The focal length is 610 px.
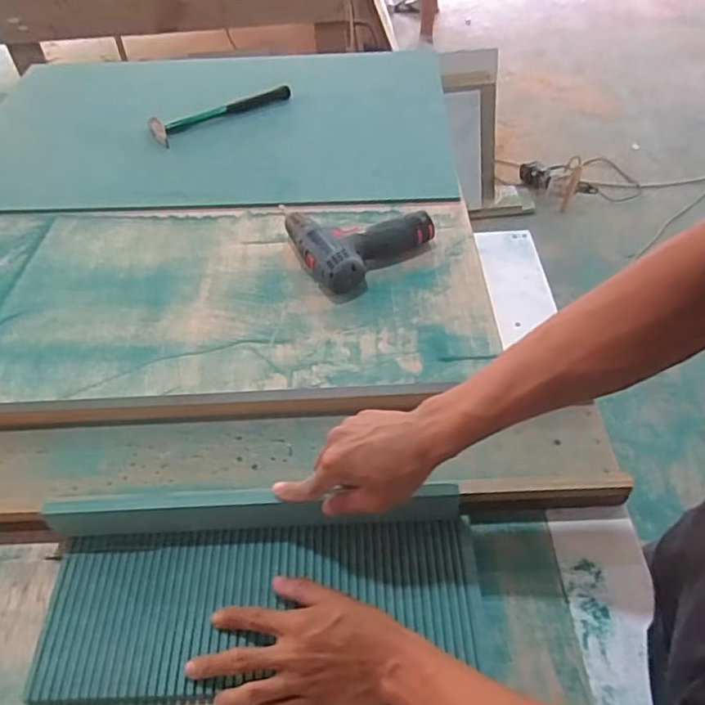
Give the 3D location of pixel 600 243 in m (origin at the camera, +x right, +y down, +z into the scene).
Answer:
(0.838, -0.368, 2.068)

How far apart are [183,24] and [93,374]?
1540mm

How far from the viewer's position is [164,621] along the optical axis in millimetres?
554

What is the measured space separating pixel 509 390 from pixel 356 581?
237mm

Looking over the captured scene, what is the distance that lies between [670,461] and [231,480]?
1.297m

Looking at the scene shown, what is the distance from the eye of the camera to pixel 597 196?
2218 millimetres

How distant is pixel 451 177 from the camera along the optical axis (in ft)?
6.754

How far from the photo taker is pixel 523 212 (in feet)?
7.174

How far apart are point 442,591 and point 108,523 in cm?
32.8

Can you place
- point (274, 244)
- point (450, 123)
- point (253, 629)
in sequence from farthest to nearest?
point (450, 123)
point (274, 244)
point (253, 629)

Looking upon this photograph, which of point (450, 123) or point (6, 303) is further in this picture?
point (450, 123)

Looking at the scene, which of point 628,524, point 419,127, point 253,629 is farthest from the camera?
point 419,127

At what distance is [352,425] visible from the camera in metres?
0.541

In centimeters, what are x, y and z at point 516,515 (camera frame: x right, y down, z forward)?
(16.7, 16.6, 62.3)

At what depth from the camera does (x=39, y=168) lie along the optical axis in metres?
1.063

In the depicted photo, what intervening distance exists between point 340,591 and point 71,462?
330 millimetres

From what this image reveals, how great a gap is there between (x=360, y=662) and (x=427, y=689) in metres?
0.065

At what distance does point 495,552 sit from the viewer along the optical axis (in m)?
0.599

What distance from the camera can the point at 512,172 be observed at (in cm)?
234.1

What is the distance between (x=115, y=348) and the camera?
794 mm

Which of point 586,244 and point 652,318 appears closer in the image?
point 652,318

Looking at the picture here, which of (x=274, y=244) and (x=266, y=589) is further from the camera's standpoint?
(x=274, y=244)

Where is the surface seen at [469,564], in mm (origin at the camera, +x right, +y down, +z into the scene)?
(111, 202, 582)
